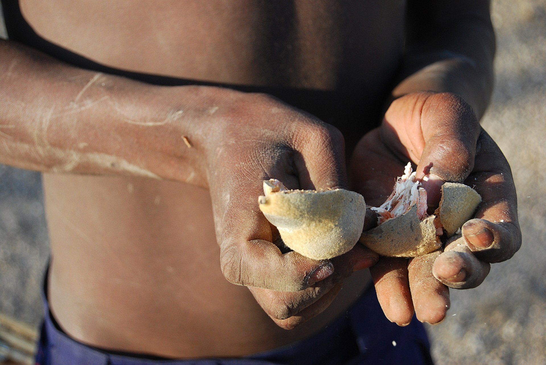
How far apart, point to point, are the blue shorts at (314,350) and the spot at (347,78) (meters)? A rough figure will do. 0.17 meters
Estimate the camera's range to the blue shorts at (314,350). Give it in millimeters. 395 millimeters
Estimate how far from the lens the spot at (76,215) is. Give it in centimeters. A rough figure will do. 39 centimeters
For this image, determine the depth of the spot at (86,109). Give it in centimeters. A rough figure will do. 35 centimeters
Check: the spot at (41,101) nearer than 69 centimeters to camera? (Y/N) Y
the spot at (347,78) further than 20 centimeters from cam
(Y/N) Y
